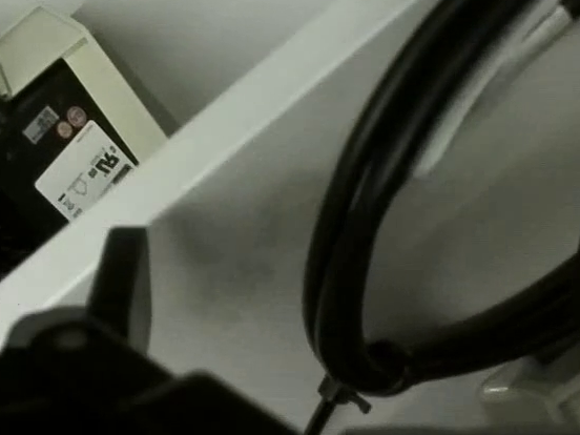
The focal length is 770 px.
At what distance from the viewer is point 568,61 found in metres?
0.198

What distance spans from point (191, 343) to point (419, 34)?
9.4 cm

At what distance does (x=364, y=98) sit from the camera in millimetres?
174

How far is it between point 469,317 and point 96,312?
0.493ft

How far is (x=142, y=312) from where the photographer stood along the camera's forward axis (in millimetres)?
138

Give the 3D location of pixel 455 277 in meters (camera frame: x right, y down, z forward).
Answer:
(0.048, 0.018, 0.230)

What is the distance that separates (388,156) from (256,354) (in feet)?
0.248

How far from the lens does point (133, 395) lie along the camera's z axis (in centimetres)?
9.5

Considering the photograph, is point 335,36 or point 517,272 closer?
point 335,36

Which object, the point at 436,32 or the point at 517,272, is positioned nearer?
the point at 436,32

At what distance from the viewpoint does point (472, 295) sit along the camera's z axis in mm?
239

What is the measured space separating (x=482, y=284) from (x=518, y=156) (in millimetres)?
45

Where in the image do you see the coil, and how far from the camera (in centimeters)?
[335,261], 16.7 centimeters

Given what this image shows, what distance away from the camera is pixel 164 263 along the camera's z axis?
17.6 centimetres

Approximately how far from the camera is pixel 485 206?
21.8cm

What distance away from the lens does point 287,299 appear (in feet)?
0.659

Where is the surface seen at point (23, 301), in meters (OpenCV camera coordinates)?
(-0.060, 0.019, 0.169)
